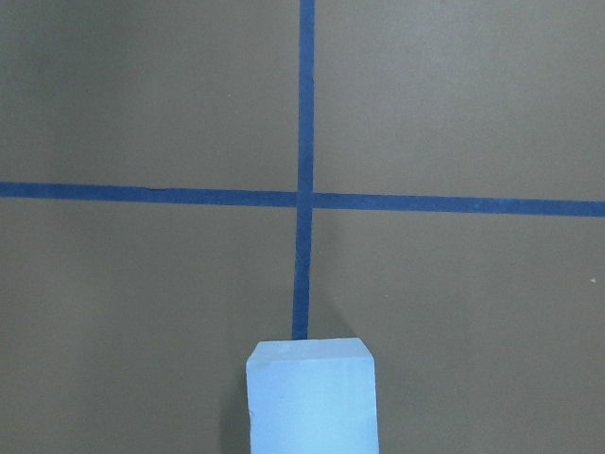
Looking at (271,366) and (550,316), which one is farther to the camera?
(550,316)

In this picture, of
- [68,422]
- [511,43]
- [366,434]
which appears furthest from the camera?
[511,43]

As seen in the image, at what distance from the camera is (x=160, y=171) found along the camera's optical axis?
0.912 feet

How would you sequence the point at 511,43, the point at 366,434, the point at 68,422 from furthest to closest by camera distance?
the point at 511,43 > the point at 68,422 > the point at 366,434

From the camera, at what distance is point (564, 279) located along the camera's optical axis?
268 mm

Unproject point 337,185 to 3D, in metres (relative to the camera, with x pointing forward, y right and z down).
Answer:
(0.276, 0.022, -0.025)

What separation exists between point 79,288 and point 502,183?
0.272 metres

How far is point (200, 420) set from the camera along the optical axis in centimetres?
26.2

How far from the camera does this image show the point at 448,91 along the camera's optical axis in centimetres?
28.1

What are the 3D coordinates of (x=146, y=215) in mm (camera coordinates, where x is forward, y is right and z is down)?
(275, -98, -6)

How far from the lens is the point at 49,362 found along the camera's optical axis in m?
0.267

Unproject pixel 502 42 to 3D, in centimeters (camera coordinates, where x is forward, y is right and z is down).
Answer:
(28.4, 13.1, -12.0)

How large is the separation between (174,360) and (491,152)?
236 millimetres

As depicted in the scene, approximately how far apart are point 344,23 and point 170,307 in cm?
21.5

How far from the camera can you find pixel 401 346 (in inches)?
10.44

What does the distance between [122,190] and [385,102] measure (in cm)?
17.7

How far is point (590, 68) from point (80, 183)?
1.105ft

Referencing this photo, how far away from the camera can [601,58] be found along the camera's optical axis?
0.927 ft

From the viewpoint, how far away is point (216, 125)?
0.281 m

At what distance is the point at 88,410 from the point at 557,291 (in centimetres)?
29.5

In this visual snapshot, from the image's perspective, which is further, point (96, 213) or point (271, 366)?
point (96, 213)

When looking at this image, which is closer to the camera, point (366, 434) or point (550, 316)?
point (366, 434)

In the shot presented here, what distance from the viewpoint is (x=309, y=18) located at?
287mm
